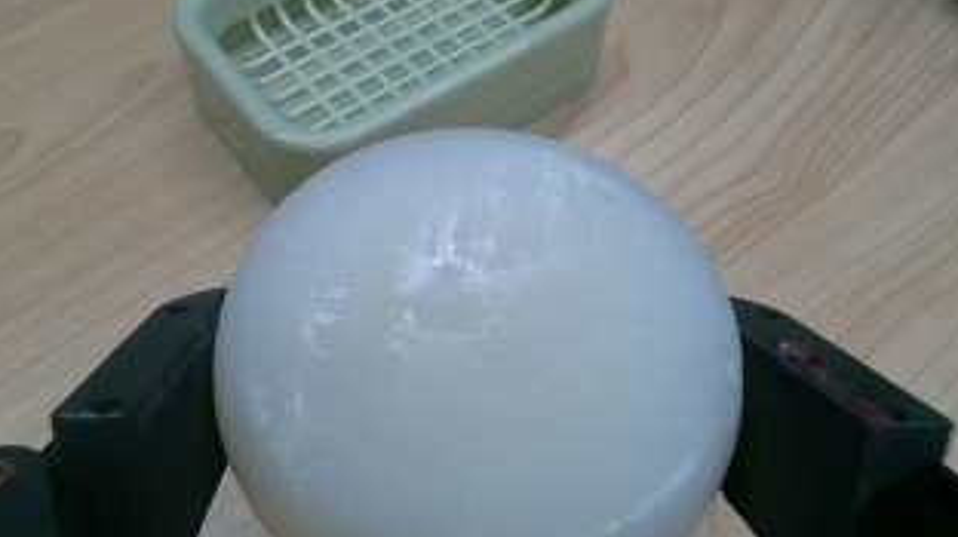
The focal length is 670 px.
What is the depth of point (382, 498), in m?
0.061
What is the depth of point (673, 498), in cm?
6.3
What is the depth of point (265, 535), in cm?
15.3
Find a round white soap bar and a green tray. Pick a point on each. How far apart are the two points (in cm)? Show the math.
Round white soap bar: pixel (480, 342), depth: about 6.5 cm
Green tray: pixel (385, 32), depth: about 22.1 cm
Difference in the image plane: about 9.3 cm
Depth difference = 22.1 - 6.5 = 15.6 cm
Distance = sqrt(difference in the image plane^2 + depth difference^2) = sqrt(9.3^2 + 15.6^2) = 18.2 cm
